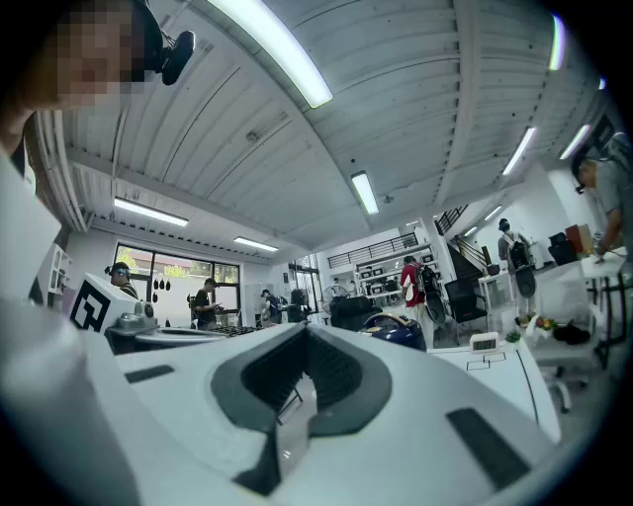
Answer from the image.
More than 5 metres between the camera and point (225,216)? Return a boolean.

False

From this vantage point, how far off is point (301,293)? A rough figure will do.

5.4 metres.

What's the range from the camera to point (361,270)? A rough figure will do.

3.7 metres.

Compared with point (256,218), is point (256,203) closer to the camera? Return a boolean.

True

